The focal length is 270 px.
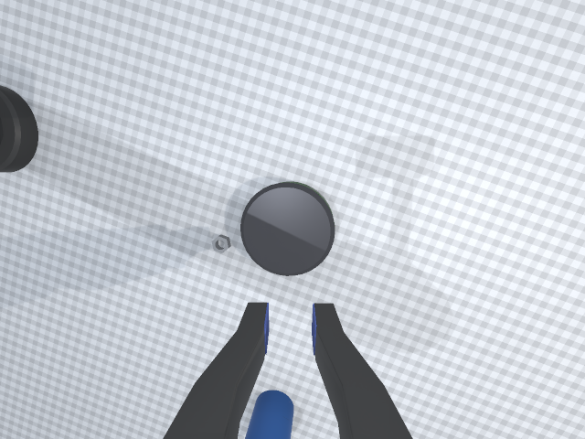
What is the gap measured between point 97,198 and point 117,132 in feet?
0.246

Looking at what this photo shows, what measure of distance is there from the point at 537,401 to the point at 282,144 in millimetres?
362

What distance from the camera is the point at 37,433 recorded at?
1.174 feet

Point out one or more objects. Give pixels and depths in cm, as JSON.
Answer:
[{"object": "can", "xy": [288, 229], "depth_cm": 23.9}, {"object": "cylinder", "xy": [271, 416], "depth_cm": 27.5}, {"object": "nut", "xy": [218, 246], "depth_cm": 28.3}]

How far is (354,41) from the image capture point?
241 mm

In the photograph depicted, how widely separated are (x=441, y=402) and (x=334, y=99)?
327mm

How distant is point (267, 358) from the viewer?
30.2 centimetres

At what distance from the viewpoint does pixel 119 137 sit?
27.9 centimetres

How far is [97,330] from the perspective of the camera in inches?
12.64

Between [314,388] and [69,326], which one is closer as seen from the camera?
[314,388]

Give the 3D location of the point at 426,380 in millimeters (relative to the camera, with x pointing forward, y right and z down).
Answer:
(286, 140, 167)

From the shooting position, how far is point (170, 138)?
27.3 centimetres

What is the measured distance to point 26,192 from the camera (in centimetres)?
30.1

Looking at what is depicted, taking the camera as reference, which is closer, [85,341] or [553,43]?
[553,43]

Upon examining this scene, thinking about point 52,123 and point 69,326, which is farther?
point 69,326

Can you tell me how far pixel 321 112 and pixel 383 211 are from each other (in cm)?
11.0

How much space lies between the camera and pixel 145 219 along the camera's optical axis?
29.1 centimetres

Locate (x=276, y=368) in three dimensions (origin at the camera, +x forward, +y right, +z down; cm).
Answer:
(30.3, -1.8, 16.4)
